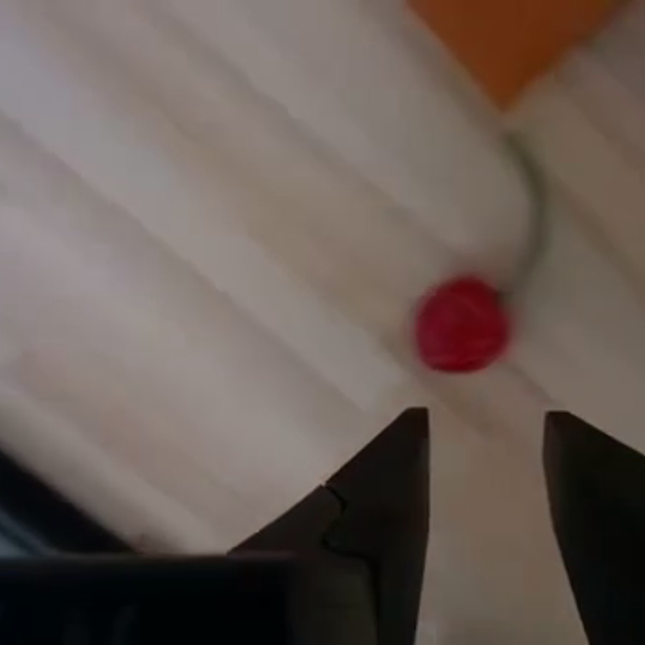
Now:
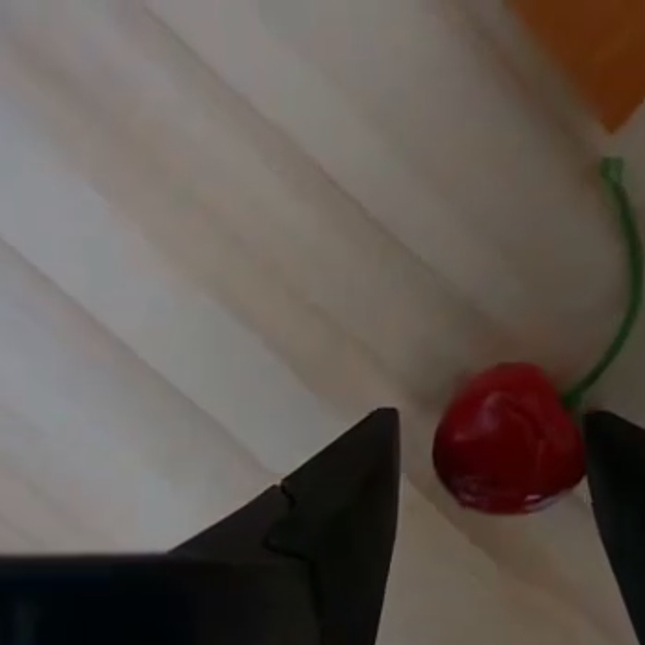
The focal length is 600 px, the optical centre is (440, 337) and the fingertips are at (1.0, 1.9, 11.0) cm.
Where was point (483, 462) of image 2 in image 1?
[446, 343]
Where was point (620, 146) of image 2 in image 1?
[512, 122]
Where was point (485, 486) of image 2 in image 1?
[448, 357]
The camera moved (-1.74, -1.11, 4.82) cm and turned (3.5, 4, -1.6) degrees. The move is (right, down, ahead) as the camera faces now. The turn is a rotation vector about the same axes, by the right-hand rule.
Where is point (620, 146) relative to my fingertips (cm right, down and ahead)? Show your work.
In image 1: (512, 122)
Lens distortion: small
Corrected for the turn = (512, 122) rotated by (-3.5, -4, 1.6) degrees = (474, 165)
Parallax in x = 474 - 620 = -146 px
Pixels from centre = 474 - 440 = 34 px
Depth = (focal length × move right - pixels from centre × move ahead) / parallax = (600 × (-1.74) - 34 × 4.82) / (-146) = (-1044 - 163.88) / (-146) = -1207.88 / (-146) = 8.3 cm
Right of the camera = (x - centre x) × depth / focal length = (620 - 440) × 8.3 / 600 = 2.5 cm
Down from the camera = (y - centre y) × depth / focal length = (146 - 337) × 8.3 / 600 = -2.6 cm
From the fingertips = (right, down, depth) - fingertips = (2.5, -2.6, 8.3) - (1.0, 1.9, 11.0) = (1.5, -4.5, -2.7) cm
If I closed now, would that point be between the fingertips? no
